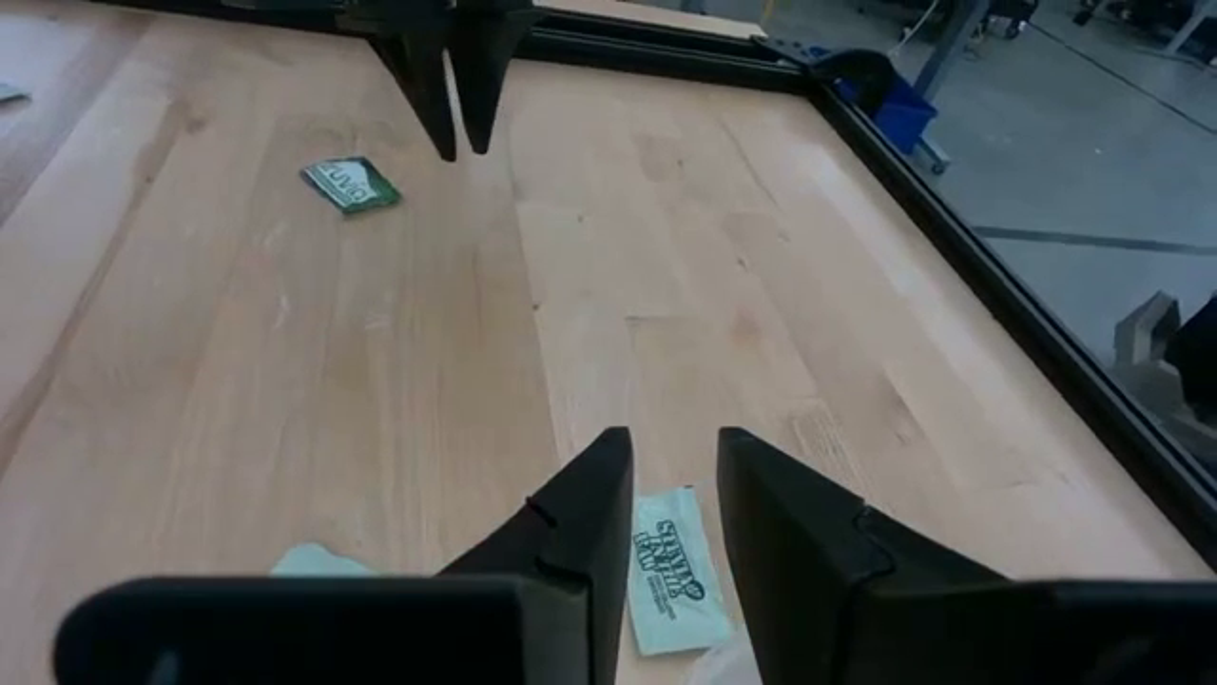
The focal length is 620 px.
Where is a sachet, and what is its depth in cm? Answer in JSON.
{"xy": [676, 569], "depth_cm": 23.0}
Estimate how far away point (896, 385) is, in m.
0.34
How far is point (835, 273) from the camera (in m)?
0.40
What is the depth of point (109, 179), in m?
0.31
